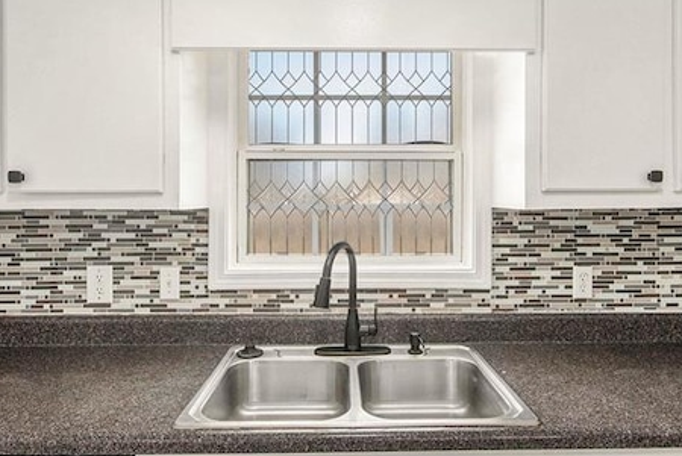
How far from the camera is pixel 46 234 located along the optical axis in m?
1.97

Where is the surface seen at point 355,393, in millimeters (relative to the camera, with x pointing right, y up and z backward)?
(37, -421, -1555)

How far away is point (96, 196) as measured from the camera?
1.66 metres

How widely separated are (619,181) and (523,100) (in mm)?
347

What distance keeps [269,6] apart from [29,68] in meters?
0.67

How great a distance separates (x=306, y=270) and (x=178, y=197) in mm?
527

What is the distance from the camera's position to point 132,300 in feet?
6.53

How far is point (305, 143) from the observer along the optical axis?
207cm

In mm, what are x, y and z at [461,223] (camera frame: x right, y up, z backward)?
(418, 17, -2069)

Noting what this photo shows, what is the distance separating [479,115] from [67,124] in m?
1.26

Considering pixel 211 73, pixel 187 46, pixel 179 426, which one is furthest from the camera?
pixel 211 73

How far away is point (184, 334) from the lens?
77.6 inches

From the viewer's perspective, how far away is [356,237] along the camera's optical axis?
2088mm

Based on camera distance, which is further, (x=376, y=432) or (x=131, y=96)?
(x=131, y=96)

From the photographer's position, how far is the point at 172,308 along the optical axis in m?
1.99

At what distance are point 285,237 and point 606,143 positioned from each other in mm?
1064

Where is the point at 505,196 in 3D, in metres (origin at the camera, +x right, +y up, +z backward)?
(0.51, 0.10, -1.84)

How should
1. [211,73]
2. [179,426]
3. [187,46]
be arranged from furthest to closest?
[211,73]
[187,46]
[179,426]

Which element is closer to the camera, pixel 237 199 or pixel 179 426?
pixel 179 426

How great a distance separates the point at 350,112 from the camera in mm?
2065

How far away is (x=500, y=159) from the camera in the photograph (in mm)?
1872

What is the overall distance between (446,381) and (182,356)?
801mm
